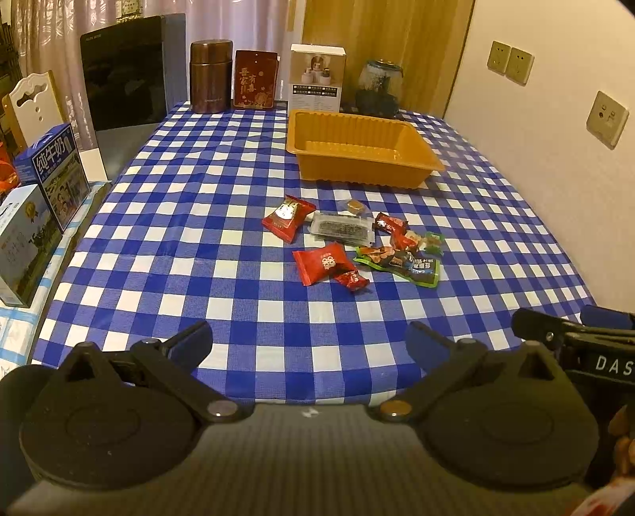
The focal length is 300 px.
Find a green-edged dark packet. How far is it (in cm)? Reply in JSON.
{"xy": [422, 271], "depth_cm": 35.6}
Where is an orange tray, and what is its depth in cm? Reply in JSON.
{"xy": [369, 164], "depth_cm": 47.3}
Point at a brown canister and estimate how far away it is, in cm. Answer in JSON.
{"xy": [210, 56], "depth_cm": 59.1}
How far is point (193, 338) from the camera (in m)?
0.109
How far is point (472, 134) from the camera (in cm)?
75.6
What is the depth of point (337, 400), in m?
0.251
